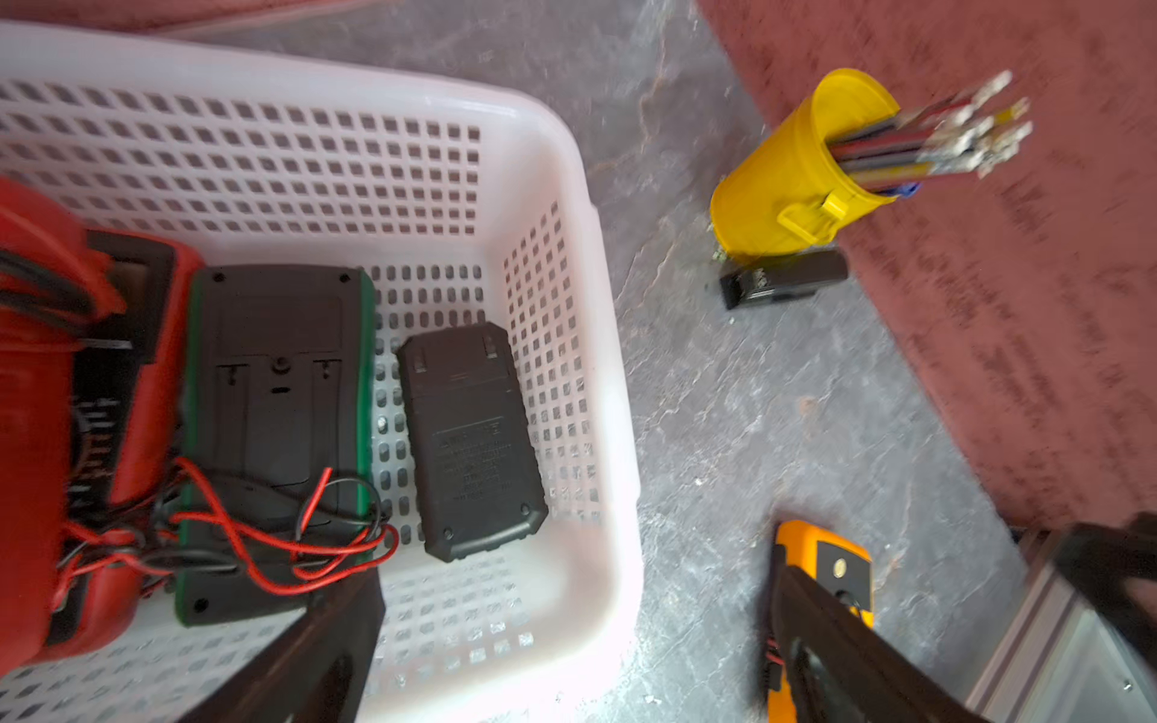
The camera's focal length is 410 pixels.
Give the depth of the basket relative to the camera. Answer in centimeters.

18.6

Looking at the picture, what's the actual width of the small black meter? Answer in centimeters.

6.3

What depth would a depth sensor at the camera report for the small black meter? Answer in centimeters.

22.2

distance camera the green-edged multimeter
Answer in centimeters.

21.2

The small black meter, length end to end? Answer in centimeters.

11.6

